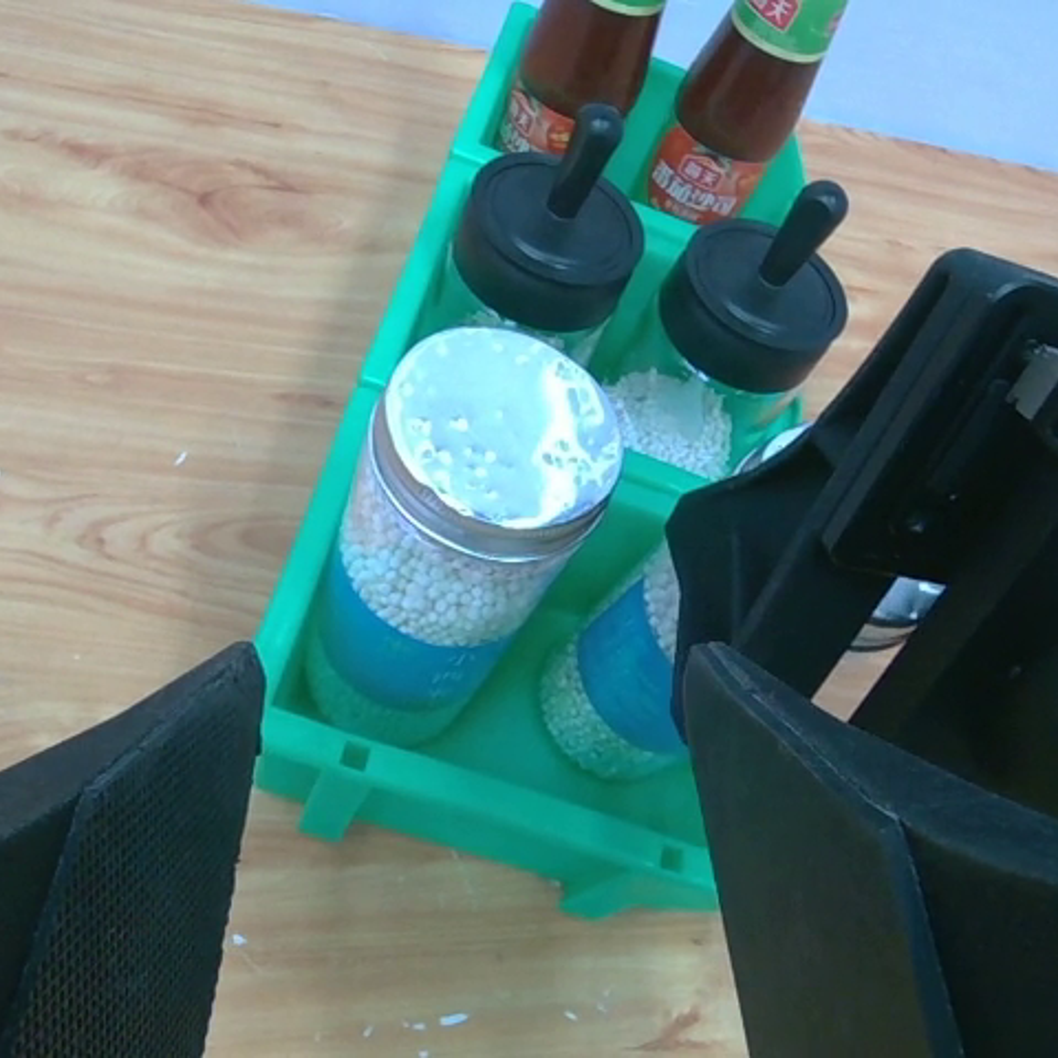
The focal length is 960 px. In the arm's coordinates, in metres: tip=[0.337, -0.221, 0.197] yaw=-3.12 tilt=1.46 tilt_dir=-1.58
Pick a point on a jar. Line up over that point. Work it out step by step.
Jar: at (490, 463)
Going straight down, the gripper lands at: (328, 908)
Gap right in the image ≈ 0.008 m
Gap up in the image ≈ 0.060 m
Image right, in the arm's axes = (cos(yaw), sin(yaw)) = (cos(-3.12), sin(-3.12)) = (-1.000, -0.022)
Image up, in the arm's axes = (-sin(yaw), cos(yaw)) = (0.022, -1.000)
Move = gap right × image right + gap up × image up = 0.008 × (-1.000, -0.022) + 0.060 × (0.022, -1.000) = (-0.007, -0.060) m
Goal = tip + move = (0.337, -0.221) + (-0.007, -0.060) = (0.330, -0.281) m
Length of the move = √((-0.007)² + (-0.060)²) = 0.060 m
Lined up before moving (within 0.02 m)? 0.060 ≥ 0.02, so no
